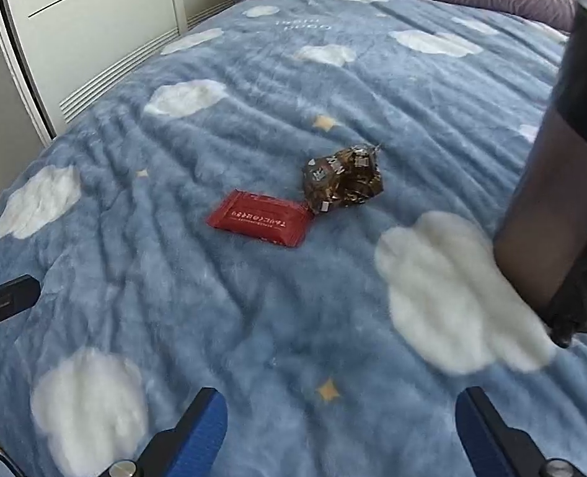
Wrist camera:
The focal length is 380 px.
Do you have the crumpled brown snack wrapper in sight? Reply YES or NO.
YES
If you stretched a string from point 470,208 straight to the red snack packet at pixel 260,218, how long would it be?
I'd say 8 in.
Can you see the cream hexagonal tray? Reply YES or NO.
NO
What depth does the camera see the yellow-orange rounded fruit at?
I can't answer that: there isn't a yellow-orange rounded fruit in the photo.
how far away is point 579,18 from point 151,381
Looks like 15 in.
